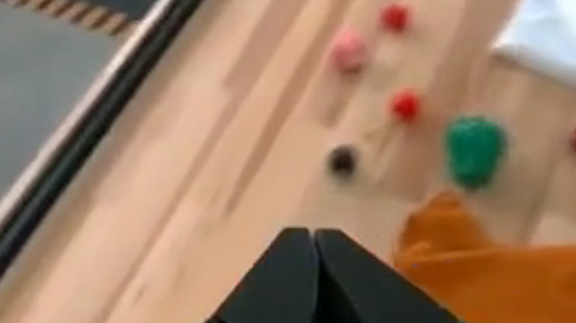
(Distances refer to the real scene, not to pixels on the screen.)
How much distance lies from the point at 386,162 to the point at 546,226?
0.433 ft

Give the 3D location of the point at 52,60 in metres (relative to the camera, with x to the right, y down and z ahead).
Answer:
(-0.614, -0.262, 1.831)

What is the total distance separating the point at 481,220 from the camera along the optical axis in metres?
0.563

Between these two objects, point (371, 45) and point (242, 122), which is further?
point (371, 45)

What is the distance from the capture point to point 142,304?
534 millimetres

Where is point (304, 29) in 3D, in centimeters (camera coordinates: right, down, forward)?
(1.5, -12.8, 69.2)

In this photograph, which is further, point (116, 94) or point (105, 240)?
point (116, 94)

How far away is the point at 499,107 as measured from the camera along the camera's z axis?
2.055ft

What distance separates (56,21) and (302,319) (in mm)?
1984

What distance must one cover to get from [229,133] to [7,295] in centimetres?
22.2

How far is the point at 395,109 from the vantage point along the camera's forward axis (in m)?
0.618

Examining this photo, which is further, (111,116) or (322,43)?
(322,43)

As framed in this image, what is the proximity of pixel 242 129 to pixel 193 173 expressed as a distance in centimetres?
6.0

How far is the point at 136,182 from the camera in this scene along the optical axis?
598 millimetres

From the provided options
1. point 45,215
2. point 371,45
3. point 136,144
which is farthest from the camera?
point 371,45

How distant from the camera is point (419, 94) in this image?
639mm

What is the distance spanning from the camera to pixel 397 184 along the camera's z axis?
0.586 metres

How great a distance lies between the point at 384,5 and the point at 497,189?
22.8 centimetres

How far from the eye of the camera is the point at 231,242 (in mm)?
561

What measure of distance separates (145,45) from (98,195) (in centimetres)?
16.4

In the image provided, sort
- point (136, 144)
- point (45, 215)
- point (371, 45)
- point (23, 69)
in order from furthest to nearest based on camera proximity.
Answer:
point (23, 69) > point (371, 45) > point (136, 144) > point (45, 215)

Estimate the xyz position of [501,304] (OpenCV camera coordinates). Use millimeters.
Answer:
(148, 99, 508)

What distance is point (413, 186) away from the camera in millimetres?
584
